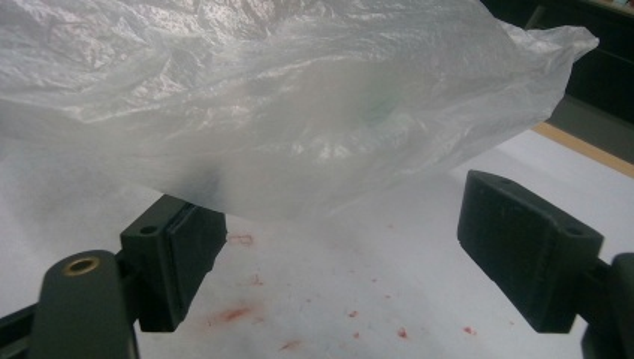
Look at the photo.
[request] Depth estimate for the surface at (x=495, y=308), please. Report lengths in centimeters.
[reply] 19.0 cm
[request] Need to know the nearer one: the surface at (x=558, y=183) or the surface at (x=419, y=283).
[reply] the surface at (x=419, y=283)
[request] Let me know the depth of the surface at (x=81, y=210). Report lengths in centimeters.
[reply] 18.1 cm
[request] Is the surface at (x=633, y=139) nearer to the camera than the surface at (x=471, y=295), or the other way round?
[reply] the surface at (x=471, y=295)
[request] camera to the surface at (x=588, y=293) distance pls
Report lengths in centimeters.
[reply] 6.5 cm
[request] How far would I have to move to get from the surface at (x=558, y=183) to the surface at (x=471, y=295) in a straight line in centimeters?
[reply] 18.8 cm
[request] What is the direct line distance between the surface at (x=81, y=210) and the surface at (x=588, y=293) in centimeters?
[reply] 22.0 cm
